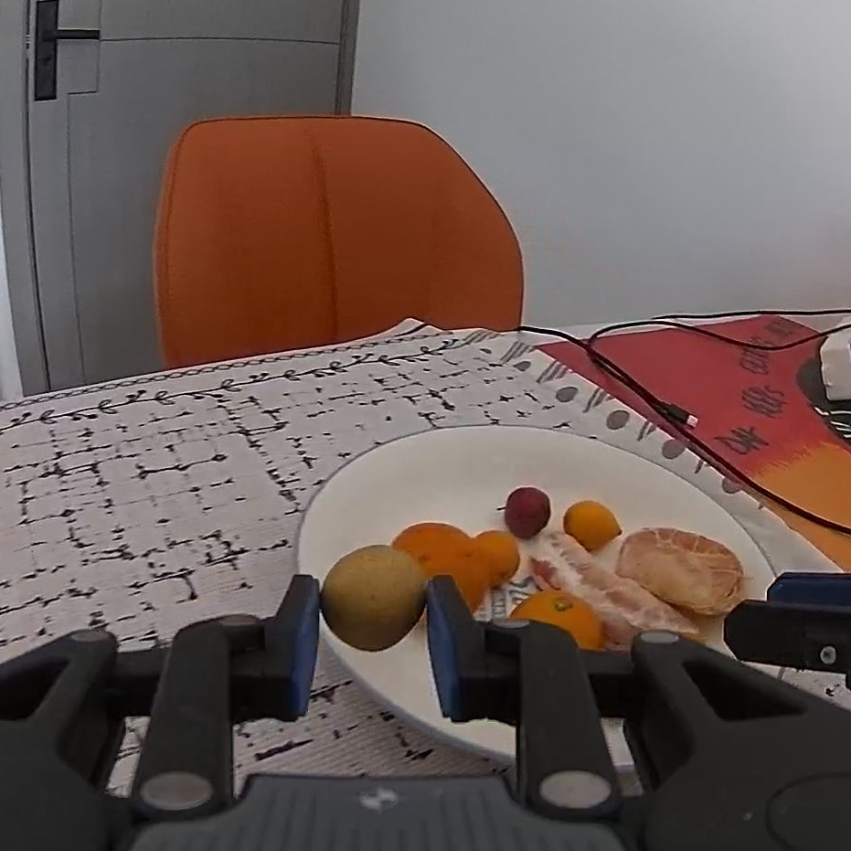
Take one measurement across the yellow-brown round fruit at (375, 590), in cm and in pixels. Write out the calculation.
Real size ≈ 2.4 cm
Opposite edges: (349, 644), (396, 549)
Size in pixels = √((396 - 349)² + (644 - 549)²) = 106 px
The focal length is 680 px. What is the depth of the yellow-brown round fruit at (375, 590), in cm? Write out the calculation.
Depth = focal length · real size / size in pixels = 680 · 2.4 / 106 = 15.4 cm
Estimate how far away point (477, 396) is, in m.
0.456
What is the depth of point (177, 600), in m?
0.272
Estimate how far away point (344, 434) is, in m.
0.399
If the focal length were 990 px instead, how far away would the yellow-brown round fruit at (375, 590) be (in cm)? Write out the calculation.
Depth = focal length · real size / size in pixels = 990 · 2.4 / 106 = 22.4 cm
